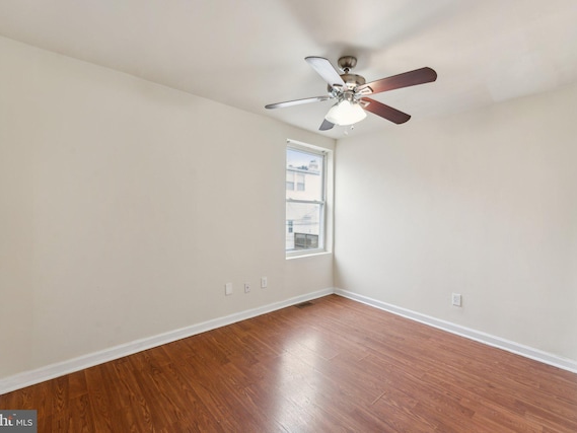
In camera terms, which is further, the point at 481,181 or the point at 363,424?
the point at 481,181

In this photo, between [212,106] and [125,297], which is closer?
[125,297]

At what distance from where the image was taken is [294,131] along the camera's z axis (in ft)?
11.7

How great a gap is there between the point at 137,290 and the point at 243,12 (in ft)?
7.53

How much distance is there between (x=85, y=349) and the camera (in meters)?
2.16

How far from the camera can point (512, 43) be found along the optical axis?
5.71 ft

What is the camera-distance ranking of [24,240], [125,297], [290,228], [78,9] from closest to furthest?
[78,9] → [24,240] → [125,297] → [290,228]

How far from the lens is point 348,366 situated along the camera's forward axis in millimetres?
2222

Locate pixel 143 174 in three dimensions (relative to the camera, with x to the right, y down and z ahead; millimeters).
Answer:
(-1283, -368, 2404)

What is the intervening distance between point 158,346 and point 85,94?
2.22m

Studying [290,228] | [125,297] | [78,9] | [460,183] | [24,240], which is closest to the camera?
[78,9]

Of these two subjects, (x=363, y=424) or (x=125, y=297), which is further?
(x=125, y=297)

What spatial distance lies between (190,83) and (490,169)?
2.97m

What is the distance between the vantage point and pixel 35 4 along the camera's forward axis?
1536 millimetres

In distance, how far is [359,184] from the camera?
376 cm

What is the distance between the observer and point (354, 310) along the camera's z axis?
343 cm

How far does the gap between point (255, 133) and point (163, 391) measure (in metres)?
2.60

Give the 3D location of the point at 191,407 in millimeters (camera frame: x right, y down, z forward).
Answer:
(-628, 1231, 1750)

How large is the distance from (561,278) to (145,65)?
12.7 feet

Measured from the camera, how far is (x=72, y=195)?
6.85 ft

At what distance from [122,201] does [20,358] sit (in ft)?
4.20

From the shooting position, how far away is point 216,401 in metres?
1.81

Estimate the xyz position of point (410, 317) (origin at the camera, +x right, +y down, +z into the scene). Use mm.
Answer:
(1457, 1212, 3212)
